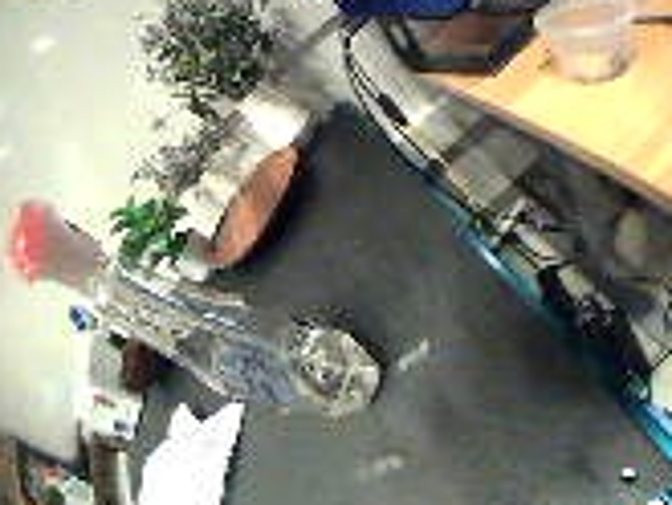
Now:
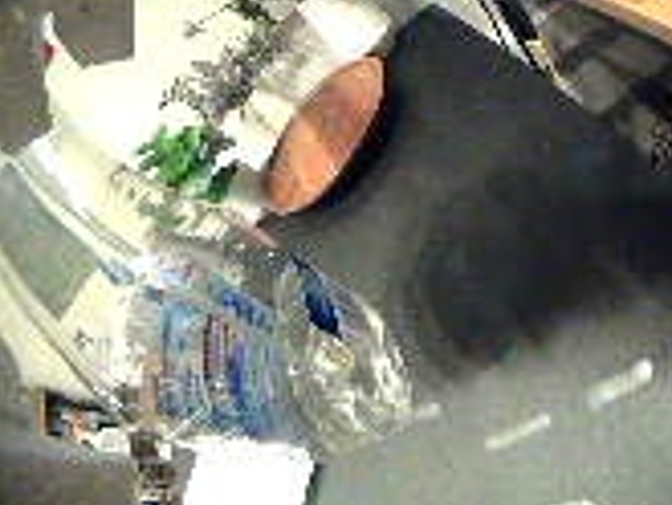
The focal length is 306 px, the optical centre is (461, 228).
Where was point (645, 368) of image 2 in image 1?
[424, 347]
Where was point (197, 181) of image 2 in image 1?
[159, 241]
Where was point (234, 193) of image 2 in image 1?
[188, 252]
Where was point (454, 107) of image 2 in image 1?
[340, 184]
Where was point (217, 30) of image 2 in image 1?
[177, 124]
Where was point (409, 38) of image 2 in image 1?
[325, 131]
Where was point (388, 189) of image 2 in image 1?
[293, 246]
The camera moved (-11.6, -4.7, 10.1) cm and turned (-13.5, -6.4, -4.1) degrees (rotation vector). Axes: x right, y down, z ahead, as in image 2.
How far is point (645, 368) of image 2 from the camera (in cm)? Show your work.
In image 1: (424, 347)
Lens distortion: too large to triangulate
Depth by eye: about 15.5 cm
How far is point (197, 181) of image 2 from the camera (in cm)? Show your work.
In image 1: (159, 241)
Lens distortion: too large to triangulate
Depth by eye: about 32.8 cm
